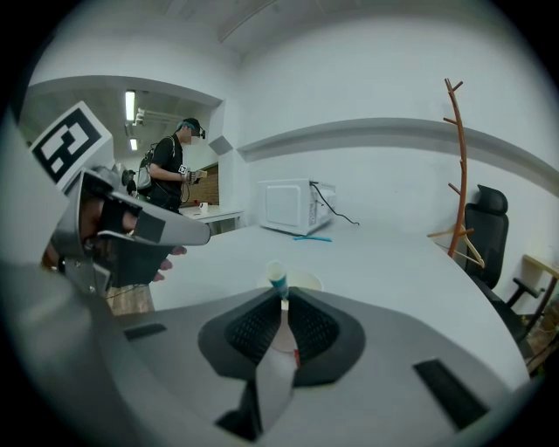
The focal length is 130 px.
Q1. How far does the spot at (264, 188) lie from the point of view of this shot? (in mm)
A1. 648 mm from the camera.

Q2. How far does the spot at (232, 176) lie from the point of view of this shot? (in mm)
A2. 1478 mm from the camera.

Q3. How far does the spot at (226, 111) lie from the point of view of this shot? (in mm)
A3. 1211 mm from the camera.

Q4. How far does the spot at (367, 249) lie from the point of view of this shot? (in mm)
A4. 460 mm from the camera.

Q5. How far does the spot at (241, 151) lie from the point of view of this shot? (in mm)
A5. 1478 mm from the camera.

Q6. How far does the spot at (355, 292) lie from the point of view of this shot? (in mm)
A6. 246 mm from the camera.

